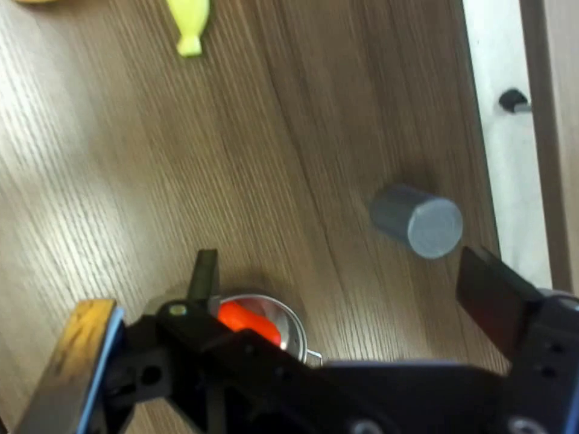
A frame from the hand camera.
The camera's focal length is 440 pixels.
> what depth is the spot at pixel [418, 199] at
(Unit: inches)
13.1in
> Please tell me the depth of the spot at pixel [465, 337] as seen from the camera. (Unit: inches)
17.6in
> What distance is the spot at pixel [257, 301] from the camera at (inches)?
14.8in
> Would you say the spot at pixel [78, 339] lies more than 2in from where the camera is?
yes
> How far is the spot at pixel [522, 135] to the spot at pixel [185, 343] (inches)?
15.7in
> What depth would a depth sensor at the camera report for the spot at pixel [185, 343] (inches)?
4.0in
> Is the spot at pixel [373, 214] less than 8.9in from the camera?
no
